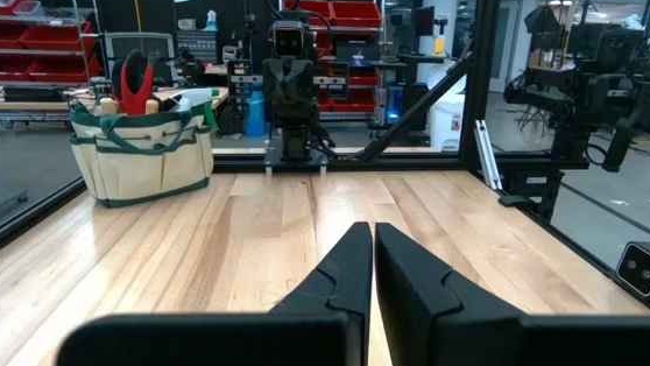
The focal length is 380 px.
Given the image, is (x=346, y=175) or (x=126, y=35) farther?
(x=126, y=35)

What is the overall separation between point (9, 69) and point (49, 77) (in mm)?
461

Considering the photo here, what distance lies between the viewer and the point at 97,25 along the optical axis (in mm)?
4340

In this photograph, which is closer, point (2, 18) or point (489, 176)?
point (489, 176)

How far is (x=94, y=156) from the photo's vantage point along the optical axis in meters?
0.556

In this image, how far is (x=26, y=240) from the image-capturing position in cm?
49.7

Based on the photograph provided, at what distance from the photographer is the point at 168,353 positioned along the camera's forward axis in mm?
37

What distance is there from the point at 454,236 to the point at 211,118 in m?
0.454

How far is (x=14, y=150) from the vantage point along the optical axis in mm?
3717

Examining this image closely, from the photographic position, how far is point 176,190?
0.640 m

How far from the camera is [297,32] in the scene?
1.877 ft

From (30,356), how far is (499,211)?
596mm

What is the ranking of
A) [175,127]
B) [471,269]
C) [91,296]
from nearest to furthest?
1. [91,296]
2. [471,269]
3. [175,127]

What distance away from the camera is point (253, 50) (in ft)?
14.477

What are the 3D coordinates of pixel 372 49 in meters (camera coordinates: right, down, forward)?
(0.551, -1.549, 4.327)

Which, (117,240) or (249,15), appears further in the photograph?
(249,15)

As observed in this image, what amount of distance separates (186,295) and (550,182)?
76.3cm

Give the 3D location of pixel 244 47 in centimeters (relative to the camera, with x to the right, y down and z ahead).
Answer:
(-93.4, -157.4, 437.1)

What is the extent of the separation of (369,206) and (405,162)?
0.706ft

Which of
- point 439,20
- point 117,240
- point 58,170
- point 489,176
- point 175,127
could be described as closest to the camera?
point 117,240

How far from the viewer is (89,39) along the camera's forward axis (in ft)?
13.614

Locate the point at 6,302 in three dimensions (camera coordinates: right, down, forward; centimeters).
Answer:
(-31.2, 11.7, 38.1)

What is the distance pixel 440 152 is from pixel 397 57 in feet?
11.499
